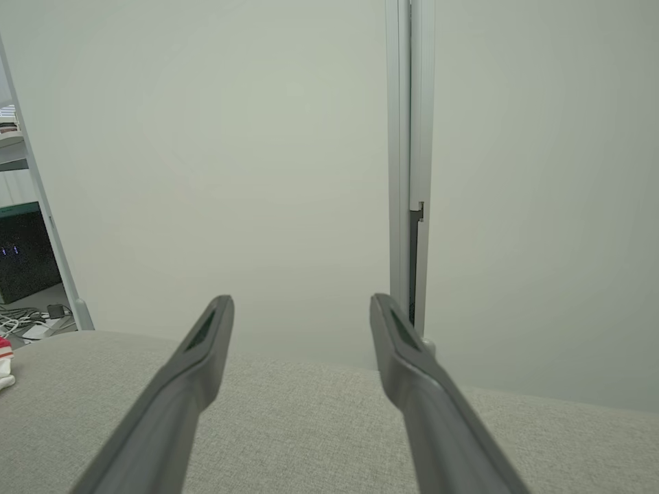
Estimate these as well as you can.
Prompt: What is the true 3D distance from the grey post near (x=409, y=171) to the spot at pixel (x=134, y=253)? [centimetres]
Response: It comes to 70.1 centimetres.

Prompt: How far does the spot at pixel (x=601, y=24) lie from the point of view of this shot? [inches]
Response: Its depth is about 18.2 inches.

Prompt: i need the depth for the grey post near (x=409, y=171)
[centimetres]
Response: About 59.2 centimetres from the camera.

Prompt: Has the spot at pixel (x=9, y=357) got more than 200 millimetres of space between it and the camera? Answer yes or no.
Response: Yes

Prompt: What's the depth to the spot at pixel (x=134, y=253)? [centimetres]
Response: Depth: 84.1 centimetres.

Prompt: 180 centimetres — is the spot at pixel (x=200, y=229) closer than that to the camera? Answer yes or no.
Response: Yes

